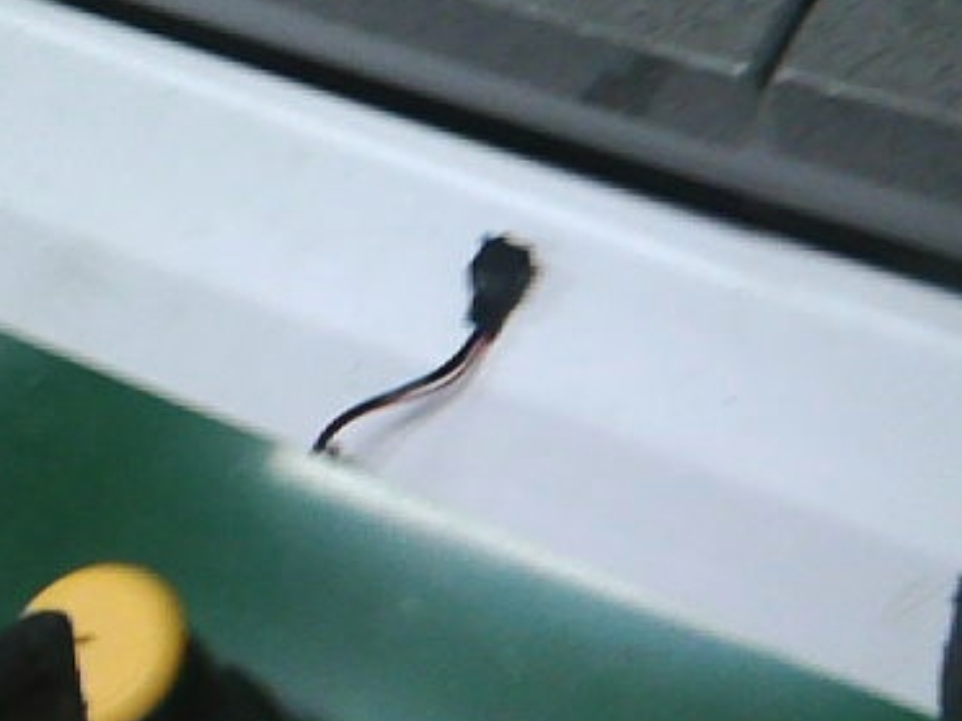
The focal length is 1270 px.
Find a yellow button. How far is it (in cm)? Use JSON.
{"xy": [115, 647], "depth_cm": 27.1}
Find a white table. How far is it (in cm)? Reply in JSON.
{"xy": [769, 404], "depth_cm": 43.5}
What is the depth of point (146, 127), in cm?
54.7
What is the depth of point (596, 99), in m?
0.442
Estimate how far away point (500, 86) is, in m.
0.484
